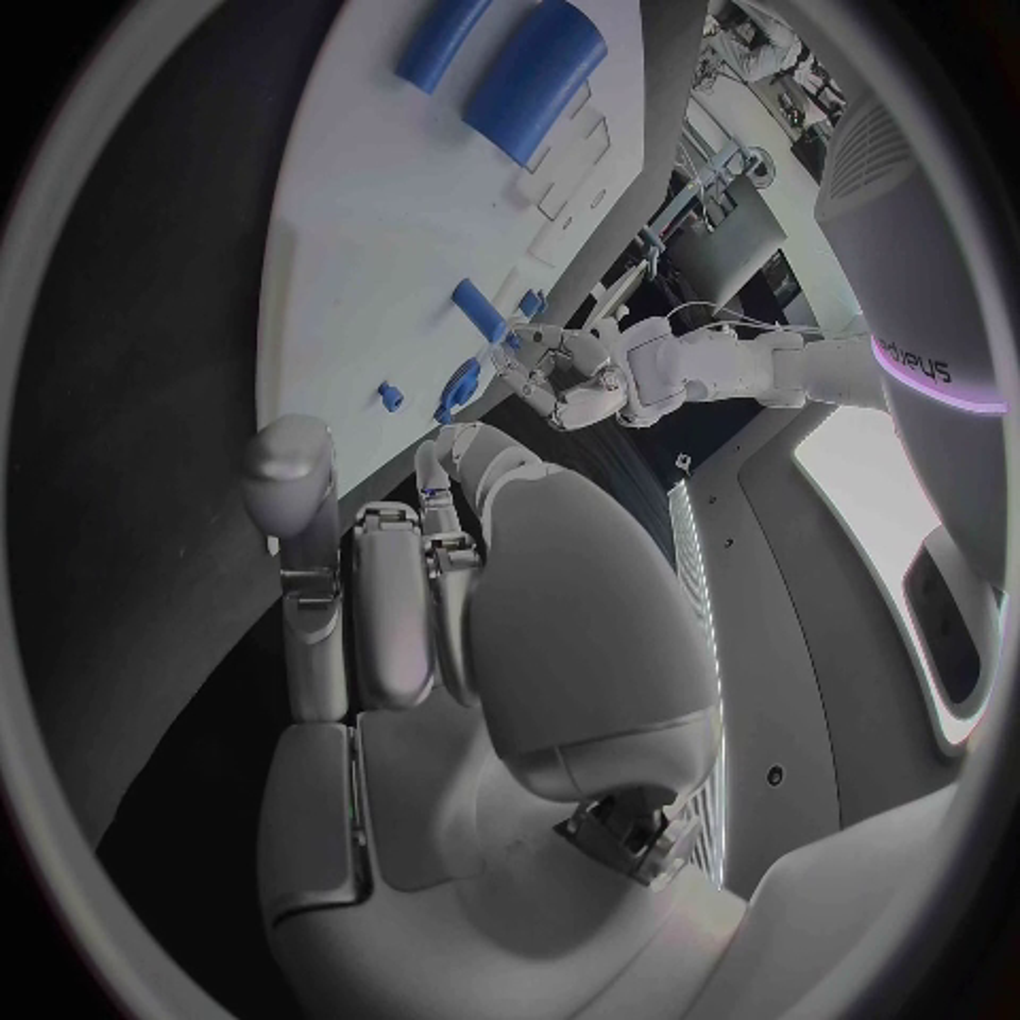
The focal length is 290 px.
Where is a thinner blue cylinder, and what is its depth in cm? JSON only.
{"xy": [468, 298], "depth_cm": 16.2}
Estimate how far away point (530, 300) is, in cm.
28.3
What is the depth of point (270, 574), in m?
0.22
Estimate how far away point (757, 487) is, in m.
1.90
